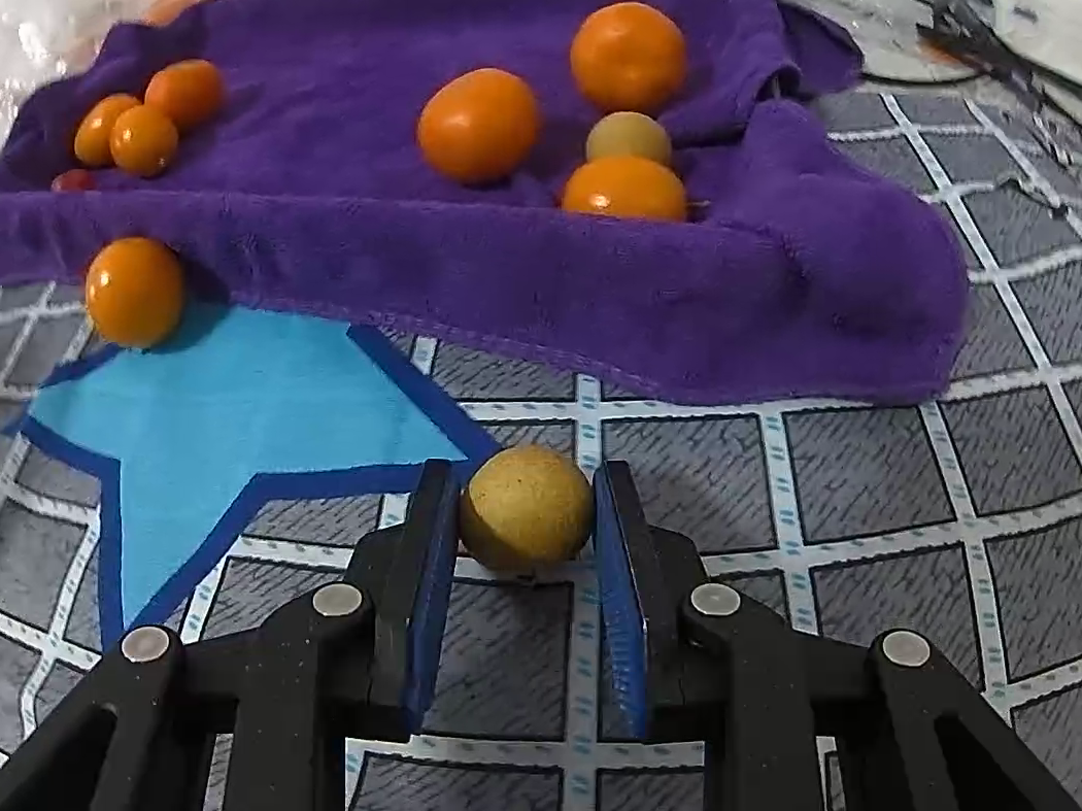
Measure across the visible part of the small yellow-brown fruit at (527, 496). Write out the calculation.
Physical size ~ 2.3 cm
Edge pixels: (527, 444), (527, 573)
Apparent size = 573 - 444 = 129 px
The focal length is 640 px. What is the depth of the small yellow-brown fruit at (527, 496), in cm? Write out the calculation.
Depth = focal length * physical size / apparent size = 640 * 2.3 / 129 = 11.4 cm
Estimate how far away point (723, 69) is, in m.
0.21
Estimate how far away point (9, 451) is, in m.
0.15
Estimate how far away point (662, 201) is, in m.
0.15
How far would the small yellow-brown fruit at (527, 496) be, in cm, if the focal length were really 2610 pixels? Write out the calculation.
Depth = focal length * physical size / apparent size = 2610 * 2.3 / 129 = 46.5 cm
